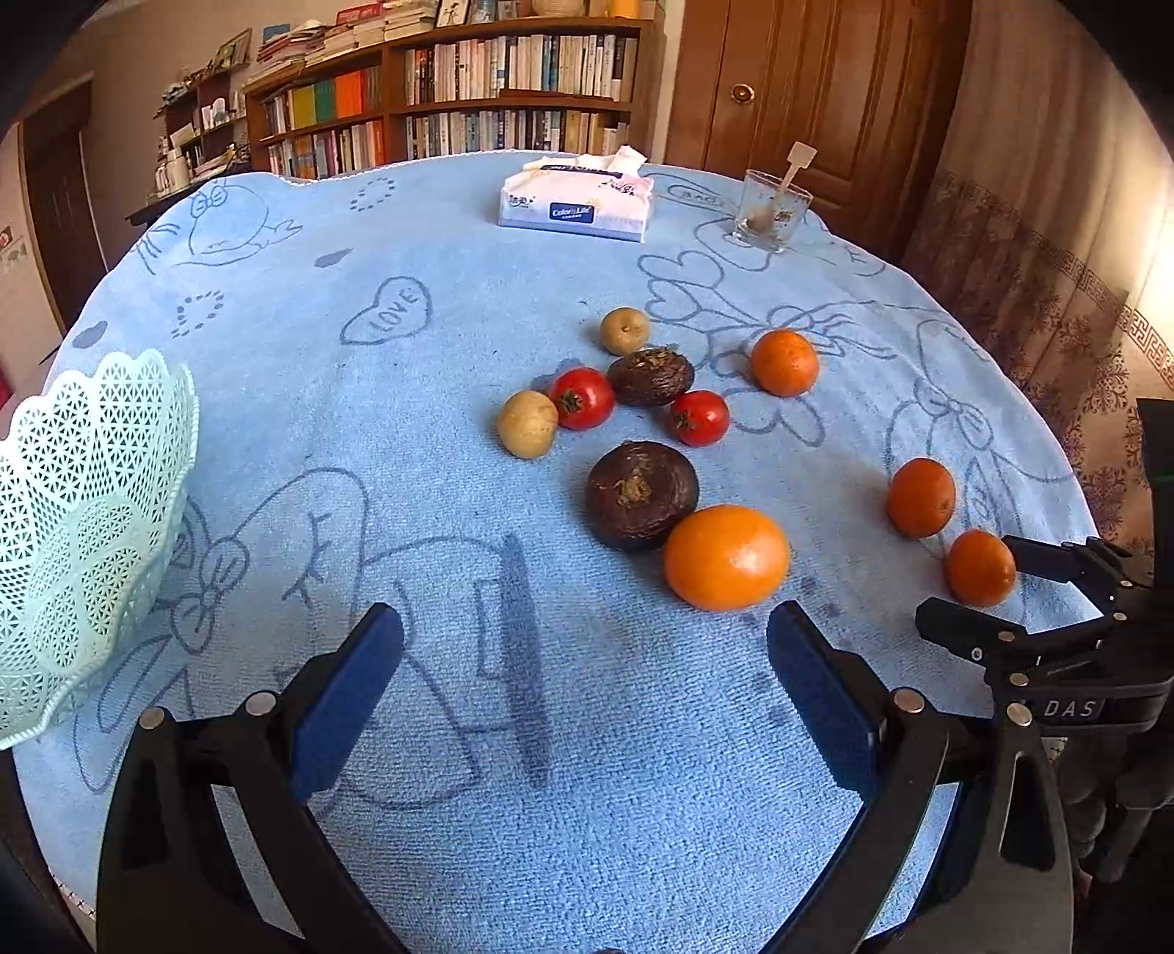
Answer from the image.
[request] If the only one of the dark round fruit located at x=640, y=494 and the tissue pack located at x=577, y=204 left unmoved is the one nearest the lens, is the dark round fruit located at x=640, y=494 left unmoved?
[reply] yes
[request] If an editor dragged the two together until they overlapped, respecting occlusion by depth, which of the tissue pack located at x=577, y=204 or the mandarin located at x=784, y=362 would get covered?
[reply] the tissue pack
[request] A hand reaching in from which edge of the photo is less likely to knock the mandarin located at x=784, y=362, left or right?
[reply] left
